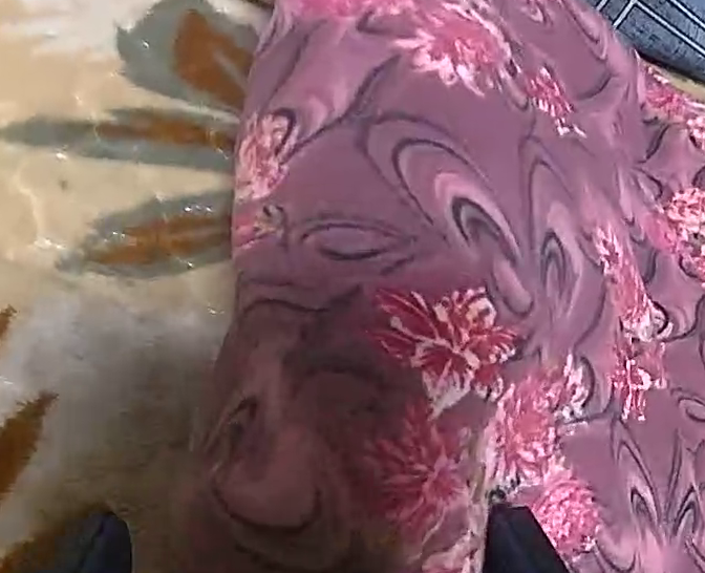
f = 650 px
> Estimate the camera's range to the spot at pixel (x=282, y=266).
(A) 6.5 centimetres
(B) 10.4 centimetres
(B)
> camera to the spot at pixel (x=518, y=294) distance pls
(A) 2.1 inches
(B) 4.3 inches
(B)
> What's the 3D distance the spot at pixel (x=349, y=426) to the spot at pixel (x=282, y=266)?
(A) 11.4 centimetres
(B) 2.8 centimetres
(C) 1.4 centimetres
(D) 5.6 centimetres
(B)
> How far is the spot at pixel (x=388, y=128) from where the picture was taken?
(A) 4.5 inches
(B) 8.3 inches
(A)
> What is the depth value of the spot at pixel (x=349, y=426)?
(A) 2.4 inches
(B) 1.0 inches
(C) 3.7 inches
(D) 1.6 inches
(C)
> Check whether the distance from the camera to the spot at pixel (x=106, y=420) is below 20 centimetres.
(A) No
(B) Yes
(B)
